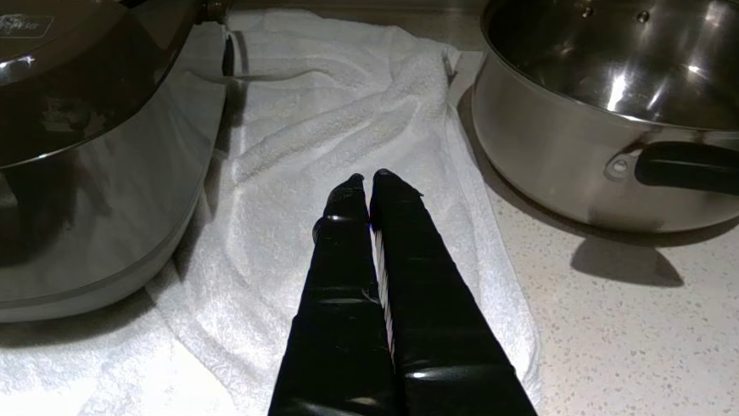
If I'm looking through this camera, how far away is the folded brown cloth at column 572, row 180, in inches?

I'd need a view that shows the folded brown cloth, and this one doesn't.

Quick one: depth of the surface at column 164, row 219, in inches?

It's about 12.0 in away.

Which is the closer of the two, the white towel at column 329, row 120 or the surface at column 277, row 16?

The white towel at column 329, row 120 sits closer.

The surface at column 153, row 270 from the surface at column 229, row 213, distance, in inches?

3.9 in or so.

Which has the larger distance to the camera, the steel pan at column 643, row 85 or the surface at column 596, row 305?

The steel pan at column 643, row 85.

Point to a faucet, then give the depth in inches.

No faucet in view, so I can't say.

